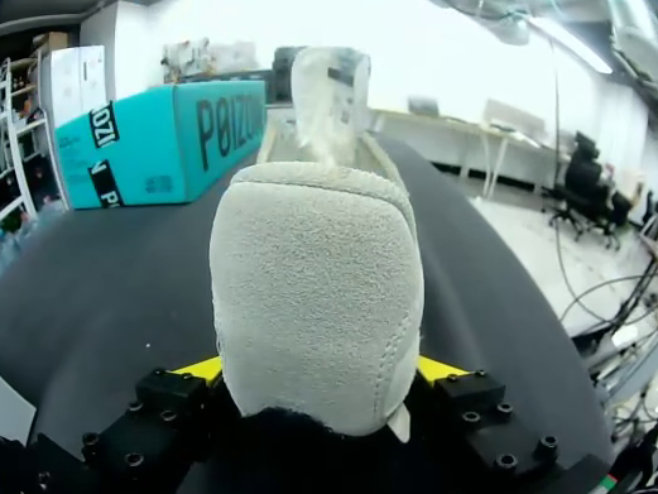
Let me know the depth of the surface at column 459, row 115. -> 261.6 cm.
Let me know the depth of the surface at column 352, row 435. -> 6.1 cm.
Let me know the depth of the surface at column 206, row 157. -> 33.6 cm.
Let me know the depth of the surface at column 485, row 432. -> 4.6 cm.
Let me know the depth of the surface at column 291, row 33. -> 220.5 cm.
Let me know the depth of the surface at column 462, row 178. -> 293.2 cm.
